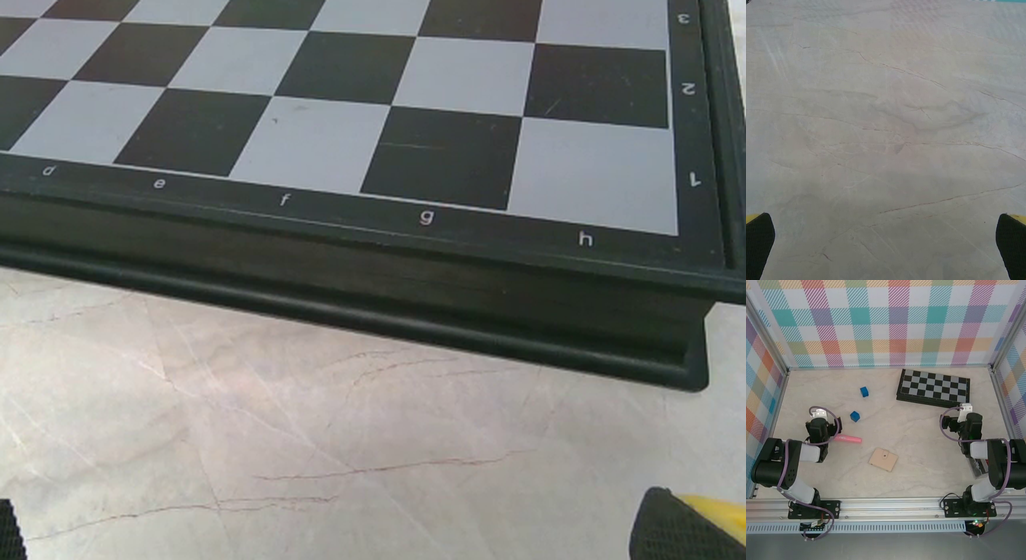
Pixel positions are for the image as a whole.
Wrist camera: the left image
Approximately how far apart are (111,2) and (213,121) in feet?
0.338

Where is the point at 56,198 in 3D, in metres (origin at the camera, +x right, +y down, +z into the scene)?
(-0.095, -0.025, 0.182)

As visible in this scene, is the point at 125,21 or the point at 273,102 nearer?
the point at 273,102

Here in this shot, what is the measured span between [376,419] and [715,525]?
0.344 ft

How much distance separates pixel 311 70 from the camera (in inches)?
8.39

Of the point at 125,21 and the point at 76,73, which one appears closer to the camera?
the point at 76,73

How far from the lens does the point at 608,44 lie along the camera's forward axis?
212 millimetres

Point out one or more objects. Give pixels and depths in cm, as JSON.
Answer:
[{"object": "folded black chessboard", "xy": [295, 87], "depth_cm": 20.8}]

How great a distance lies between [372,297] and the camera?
18.7 centimetres

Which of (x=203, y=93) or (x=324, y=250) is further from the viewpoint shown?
(x=203, y=93)

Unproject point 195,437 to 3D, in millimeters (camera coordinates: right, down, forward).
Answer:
(-50, 45, 174)

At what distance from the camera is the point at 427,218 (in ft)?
0.550

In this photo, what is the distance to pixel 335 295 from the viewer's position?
19.1 centimetres

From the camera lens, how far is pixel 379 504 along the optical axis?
160 millimetres

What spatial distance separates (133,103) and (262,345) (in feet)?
0.310

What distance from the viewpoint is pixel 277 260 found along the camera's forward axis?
18.4cm

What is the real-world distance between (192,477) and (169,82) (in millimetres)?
134

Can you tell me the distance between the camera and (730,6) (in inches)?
11.83
